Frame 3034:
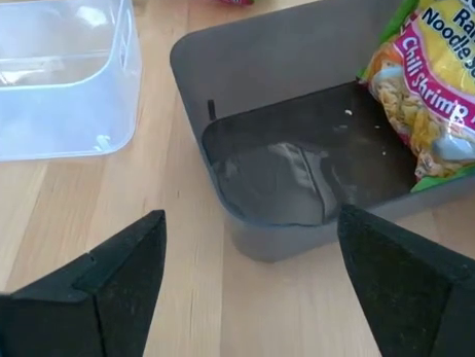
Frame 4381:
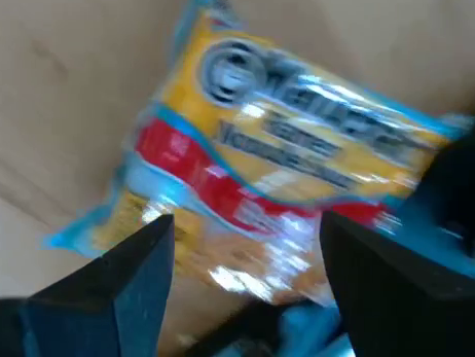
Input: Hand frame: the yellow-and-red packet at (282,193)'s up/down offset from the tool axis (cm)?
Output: up by 0.2 cm
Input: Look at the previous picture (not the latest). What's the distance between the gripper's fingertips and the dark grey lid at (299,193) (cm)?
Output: 13.6 cm
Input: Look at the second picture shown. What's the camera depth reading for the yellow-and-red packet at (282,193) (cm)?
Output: 13.0 cm
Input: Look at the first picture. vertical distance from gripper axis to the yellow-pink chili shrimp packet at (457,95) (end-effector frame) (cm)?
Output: up by 3.0 cm
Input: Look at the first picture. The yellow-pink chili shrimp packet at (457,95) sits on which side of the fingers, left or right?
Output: right
